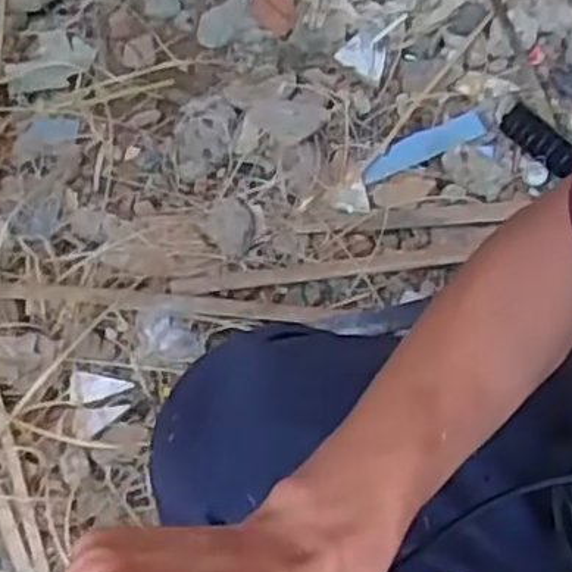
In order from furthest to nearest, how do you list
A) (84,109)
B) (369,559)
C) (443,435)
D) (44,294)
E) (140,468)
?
(84,109), (44,294), (140,468), (443,435), (369,559)

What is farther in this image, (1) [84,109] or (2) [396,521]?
(1) [84,109]

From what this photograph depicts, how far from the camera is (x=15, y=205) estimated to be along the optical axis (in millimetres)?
1264

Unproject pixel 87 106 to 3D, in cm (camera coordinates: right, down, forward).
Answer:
(-29.2, -26.7, 135.2)

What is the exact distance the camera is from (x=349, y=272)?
1.141m

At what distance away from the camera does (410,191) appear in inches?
46.77

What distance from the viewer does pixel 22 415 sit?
1.125m

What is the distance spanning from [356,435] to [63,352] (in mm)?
809

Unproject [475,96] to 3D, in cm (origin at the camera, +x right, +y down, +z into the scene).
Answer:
(27.7, -27.7, 127.2)

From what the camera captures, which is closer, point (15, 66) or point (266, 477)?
point (266, 477)

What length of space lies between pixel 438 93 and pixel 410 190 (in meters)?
0.188

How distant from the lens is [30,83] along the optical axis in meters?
1.370

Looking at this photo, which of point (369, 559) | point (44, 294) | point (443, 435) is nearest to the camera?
point (369, 559)

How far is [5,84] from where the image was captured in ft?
4.522

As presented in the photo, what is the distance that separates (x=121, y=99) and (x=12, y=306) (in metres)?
0.369

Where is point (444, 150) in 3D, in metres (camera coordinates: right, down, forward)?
(0.221, -0.189, 1.223)

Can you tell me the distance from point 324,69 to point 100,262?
434 mm

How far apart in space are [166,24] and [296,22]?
9.19 inches

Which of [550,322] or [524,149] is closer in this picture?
[550,322]

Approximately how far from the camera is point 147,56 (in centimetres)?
141.3

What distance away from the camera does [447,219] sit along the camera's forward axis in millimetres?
1147

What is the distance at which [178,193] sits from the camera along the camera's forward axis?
4.161ft

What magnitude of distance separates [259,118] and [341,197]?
0.176 m
